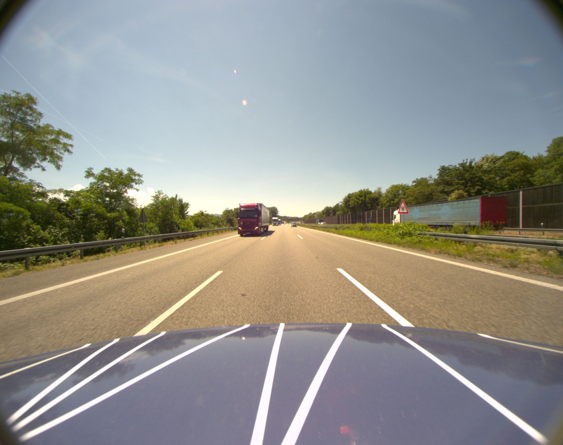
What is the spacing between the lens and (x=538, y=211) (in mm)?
21924

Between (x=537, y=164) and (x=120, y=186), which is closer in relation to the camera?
(x=120, y=186)

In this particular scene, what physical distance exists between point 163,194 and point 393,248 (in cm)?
2193

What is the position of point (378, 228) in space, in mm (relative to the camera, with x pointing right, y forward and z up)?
(8226, 16984, -364)

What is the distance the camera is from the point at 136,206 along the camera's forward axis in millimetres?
17405

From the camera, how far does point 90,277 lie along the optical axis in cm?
658

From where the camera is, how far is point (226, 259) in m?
9.21

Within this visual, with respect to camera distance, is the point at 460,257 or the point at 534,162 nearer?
the point at 460,257

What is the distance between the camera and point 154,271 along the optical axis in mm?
7221

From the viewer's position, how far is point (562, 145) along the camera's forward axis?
1263 inches

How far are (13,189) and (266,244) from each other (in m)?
13.4

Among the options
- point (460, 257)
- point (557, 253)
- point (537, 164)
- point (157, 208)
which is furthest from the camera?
point (537, 164)

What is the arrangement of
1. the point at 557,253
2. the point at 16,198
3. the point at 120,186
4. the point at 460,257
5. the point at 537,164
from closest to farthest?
the point at 557,253, the point at 460,257, the point at 16,198, the point at 120,186, the point at 537,164

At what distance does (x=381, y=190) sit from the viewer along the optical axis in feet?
205

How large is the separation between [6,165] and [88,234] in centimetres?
699

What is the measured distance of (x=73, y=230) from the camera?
11.9 m

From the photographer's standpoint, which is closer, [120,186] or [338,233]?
[120,186]

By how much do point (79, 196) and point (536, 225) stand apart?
141 feet

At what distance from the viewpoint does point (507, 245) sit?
7305 mm

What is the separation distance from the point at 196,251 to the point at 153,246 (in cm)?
544

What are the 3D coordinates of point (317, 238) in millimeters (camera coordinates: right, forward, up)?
(3305, 18644, -1327)

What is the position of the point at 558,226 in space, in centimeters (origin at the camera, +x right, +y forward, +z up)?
(2821, 2021, -13)

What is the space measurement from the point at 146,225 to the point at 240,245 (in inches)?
394
